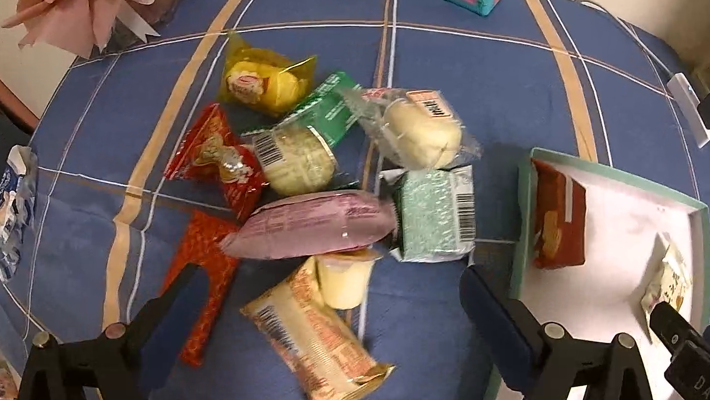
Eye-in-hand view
Q1. To make the pink-purple packet at pixel [348, 219] bump the red patterned packet at pixel [198, 248] by a sideways shove, should the shove go leftward or rightward, as the camera sees it?
A1. leftward

Q2. If the photo were rotated 180 degrees, which side of the red patterned packet at pixel [198, 248] would the pink-purple packet at pixel [348, 219] be on, right or left?
A2. left

Q3. Which thirds line could the dark red snack packet at pixel [209, 152] reach without crossing the centre of the frame: left or right?
A3. left

Q4. Turn the image a quarter turn anticlockwise: which of the dark red snack packet at pixel [209, 152] or the red patterned packet at pixel [198, 248] is then nearer the right-hand edge?
A4. the red patterned packet

